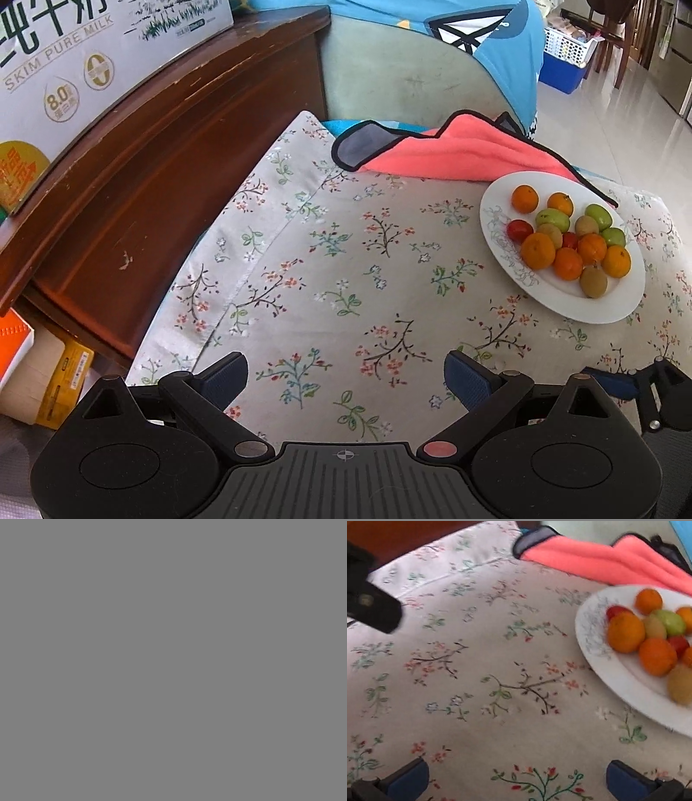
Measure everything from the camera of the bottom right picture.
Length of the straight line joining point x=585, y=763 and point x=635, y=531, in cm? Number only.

37.1

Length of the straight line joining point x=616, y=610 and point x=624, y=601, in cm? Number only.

4.6

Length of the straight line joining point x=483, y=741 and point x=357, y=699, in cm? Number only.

12.0

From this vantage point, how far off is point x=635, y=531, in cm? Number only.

36.9

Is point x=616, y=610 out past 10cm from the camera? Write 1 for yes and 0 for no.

1

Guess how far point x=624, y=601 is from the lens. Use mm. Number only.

271

